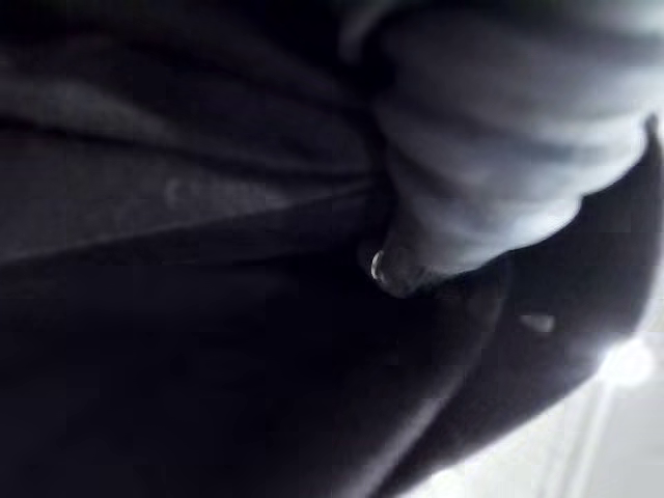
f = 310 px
Is pixel <611, 169> more remote from the camera than pixel <158, 114>? (Y/N)
N.
Report the depth value at pixel <644, 155>.
Its depth is about 2.6 inches.
Distance of pixel <8, 147> from the lens?
Approximately 3.0 inches.
Now find how far pixel <8, 147> is from pixel <176, 439>.
My estimate is 3.3 inches.
